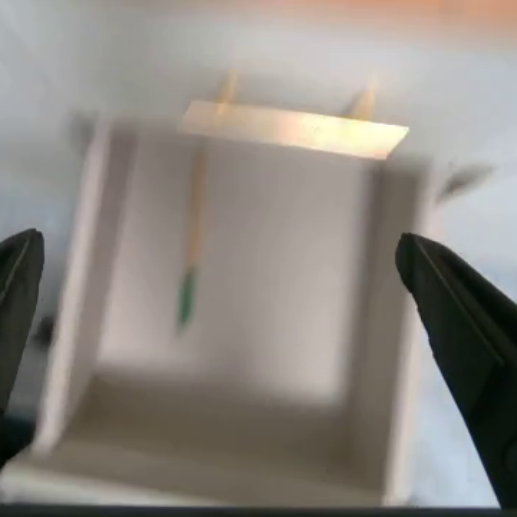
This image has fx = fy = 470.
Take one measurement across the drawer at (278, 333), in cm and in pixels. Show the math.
Actual size ~ 33.5 cm
Edges: (61, 311), (417, 347)
Size in pixels = sqrt((417 - 61)**2 + (347 - 311)**2) = 358 px
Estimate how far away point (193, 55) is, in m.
0.291
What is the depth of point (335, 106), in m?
0.336
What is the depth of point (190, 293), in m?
0.577
